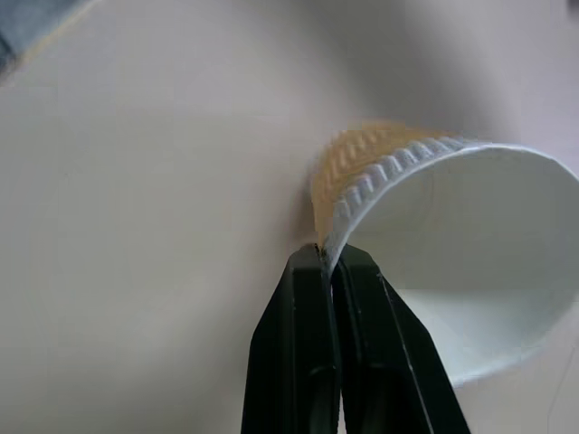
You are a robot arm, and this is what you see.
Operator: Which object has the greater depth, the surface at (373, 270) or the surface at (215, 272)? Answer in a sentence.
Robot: I think the surface at (215, 272).
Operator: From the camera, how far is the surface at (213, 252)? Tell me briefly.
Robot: Roughly 16.3 cm from the viewpoint.
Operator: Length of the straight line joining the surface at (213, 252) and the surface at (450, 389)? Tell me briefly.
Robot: 12.2 cm or so.
